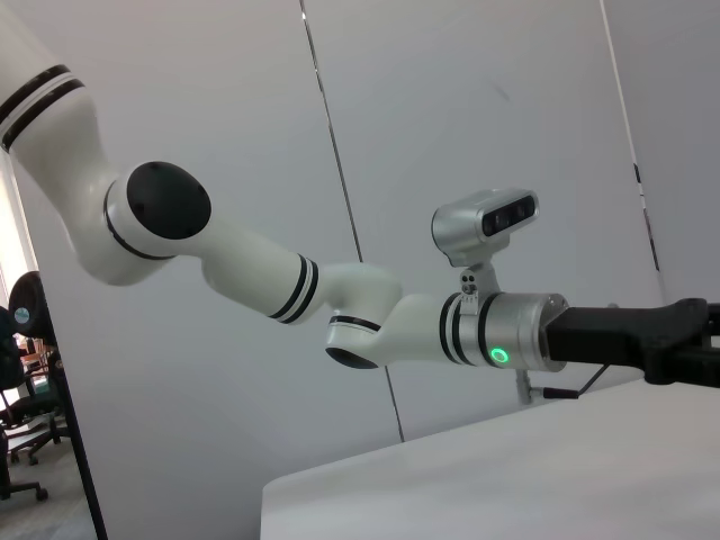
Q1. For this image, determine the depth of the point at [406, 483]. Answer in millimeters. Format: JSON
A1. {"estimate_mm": 745}

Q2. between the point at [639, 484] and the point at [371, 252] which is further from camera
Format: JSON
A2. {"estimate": "point at [371, 252]"}

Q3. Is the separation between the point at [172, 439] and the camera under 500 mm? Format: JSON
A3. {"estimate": false}

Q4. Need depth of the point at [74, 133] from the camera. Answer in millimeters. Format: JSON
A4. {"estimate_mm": 479}

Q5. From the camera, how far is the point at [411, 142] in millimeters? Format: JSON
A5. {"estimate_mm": 888}

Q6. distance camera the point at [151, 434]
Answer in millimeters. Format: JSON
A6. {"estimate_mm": 863}

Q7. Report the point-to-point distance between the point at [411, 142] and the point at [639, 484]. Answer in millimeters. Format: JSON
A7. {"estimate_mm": 487}

